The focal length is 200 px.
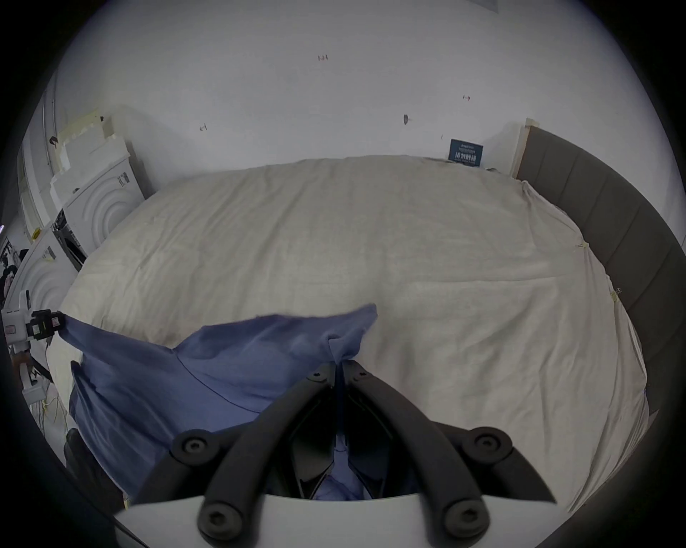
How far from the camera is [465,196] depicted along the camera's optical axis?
48.4 centimetres

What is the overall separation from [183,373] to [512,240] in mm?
651

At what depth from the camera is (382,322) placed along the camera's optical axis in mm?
256

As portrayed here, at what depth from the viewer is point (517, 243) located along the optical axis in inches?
13.59

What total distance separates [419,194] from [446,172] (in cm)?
27.2

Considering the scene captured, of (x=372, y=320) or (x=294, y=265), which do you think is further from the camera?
(x=294, y=265)

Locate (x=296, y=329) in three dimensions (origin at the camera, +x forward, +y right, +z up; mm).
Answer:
(245, -60, -68)

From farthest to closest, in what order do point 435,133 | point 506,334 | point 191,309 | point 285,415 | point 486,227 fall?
1. point 435,133
2. point 486,227
3. point 191,309
4. point 506,334
5. point 285,415

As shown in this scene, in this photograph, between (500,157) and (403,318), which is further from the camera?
(500,157)

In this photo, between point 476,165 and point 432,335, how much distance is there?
3.218ft

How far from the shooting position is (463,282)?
289mm

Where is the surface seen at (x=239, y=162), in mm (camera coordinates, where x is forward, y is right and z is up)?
(855, -533, 574)

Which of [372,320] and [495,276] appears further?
[495,276]

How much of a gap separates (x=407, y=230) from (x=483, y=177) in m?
0.556

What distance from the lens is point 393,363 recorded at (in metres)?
0.221

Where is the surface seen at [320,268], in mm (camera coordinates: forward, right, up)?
(324, -37, 11)

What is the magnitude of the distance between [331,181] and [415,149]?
20.06 inches

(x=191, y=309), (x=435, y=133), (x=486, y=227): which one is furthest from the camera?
(x=435, y=133)

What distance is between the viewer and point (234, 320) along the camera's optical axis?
10.40 inches

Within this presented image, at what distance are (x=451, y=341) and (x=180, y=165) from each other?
4.791 ft

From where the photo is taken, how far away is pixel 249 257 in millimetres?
350

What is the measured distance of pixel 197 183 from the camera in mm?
741

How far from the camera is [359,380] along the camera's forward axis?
80mm
